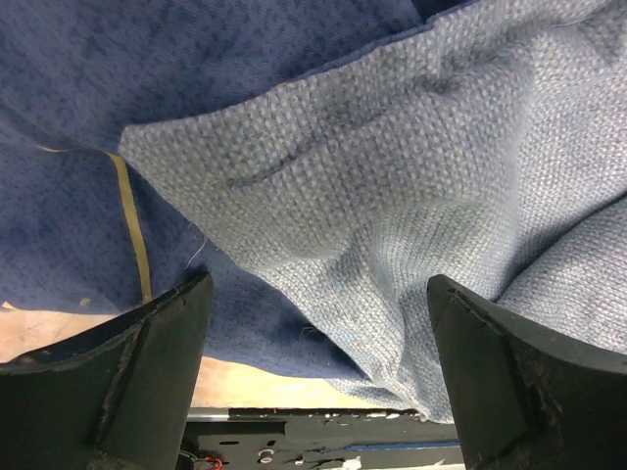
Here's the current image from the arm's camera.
<question>In this picture, how far from the camera is the pale cloth at x=392, y=176? Give it in centimeters.</question>
<answer>10.6 cm</answer>
<question>What depth does the camera see point x=323, y=426 at? Give it in centimeters.</question>
<answer>33.2 cm</answer>
<question>For this image, determine the depth of point x=436, y=374. Give it in centimeters.</question>
<answer>19.1 cm</answer>
<question>Range to point x=529, y=53? Give it in centimeters.</question>
<answer>11.6 cm</answer>
<question>Please give distance of the pale cloth at x=392, y=176 from point x=436, y=374. Give it in centimeters.</question>
<answer>12.7 cm</answer>
<question>Point x=386, y=302 is how far from point x=305, y=212? Give it in centimeters.</question>
<answer>6.6 cm</answer>
<question>Depth to point x=189, y=353, please. Give it in centimeters.</question>
<answer>12.4 cm</answer>
